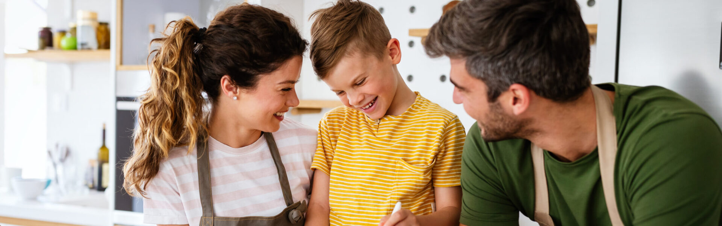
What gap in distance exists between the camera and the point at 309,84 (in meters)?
2.73

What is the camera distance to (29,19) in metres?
3.39

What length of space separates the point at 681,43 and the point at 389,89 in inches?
25.0

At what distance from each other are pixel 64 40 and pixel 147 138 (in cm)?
213

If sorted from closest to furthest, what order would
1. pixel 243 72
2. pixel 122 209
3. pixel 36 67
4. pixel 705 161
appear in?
pixel 705 161 < pixel 243 72 < pixel 122 209 < pixel 36 67

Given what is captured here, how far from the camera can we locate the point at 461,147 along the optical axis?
1294mm

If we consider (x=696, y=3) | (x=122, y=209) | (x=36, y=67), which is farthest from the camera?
(x=36, y=67)

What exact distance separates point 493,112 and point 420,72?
1.44 m

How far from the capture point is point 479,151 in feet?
3.84

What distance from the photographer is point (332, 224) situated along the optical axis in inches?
53.2

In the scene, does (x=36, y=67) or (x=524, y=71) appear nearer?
(x=524, y=71)

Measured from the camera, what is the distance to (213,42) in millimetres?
1275

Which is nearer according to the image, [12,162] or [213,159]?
[213,159]

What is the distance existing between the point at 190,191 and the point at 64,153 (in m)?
2.33

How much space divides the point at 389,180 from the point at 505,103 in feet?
1.27

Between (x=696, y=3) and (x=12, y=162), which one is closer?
(x=696, y=3)

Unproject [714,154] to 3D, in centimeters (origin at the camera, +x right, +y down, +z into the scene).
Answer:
(59, 7, 88)

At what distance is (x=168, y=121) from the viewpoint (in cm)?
126

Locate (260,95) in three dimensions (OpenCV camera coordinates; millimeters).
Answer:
(-251, -44, 1297)

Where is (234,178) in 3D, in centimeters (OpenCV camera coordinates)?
(-33, 17, 135)

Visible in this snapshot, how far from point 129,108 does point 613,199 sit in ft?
7.36

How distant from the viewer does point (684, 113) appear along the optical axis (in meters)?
0.91

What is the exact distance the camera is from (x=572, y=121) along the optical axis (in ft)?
3.34
